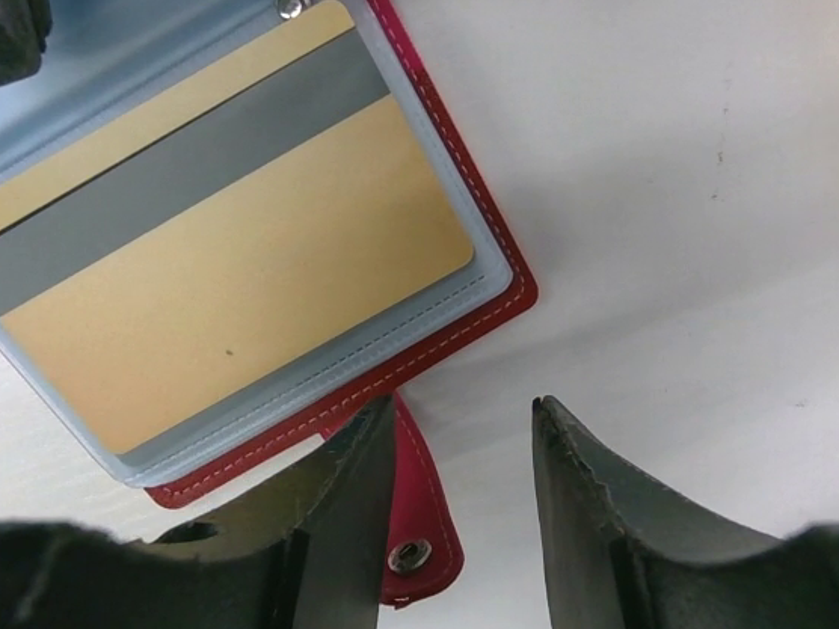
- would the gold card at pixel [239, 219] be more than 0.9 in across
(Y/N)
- Y
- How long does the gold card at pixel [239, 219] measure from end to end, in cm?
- 8.5 cm
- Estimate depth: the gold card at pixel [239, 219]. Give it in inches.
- 4.8 in
